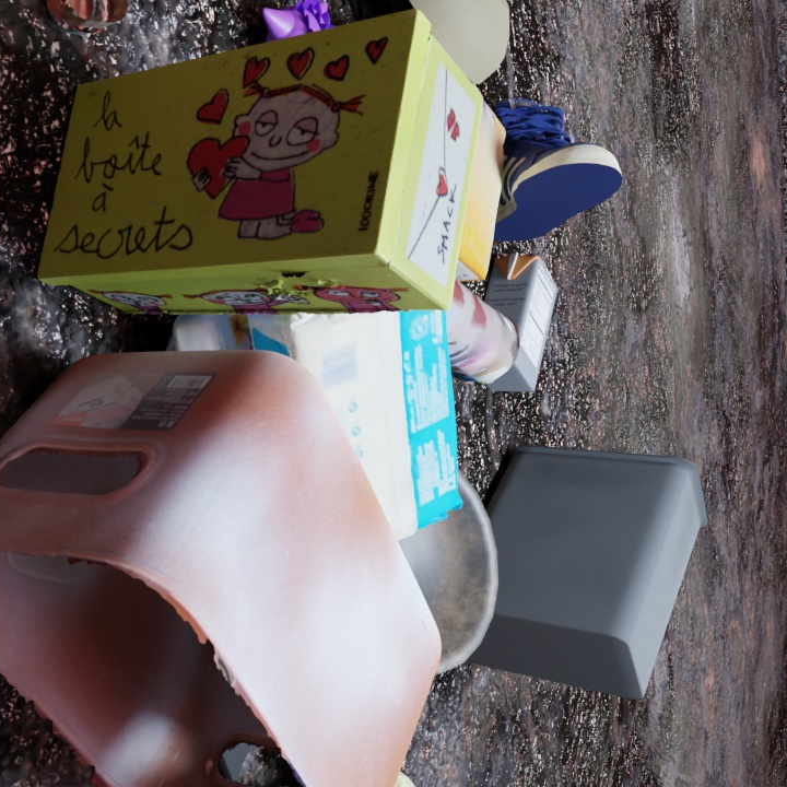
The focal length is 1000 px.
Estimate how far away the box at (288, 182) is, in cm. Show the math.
Endpoints: (58, 168), (470, 168)
Actual size ≈ 21.3 cm
Apparent size = 470 - 58 = 412 px
Depth = focal length · actual size / apparent size = 1000 · 21.3 / 412 = 51.7 cm
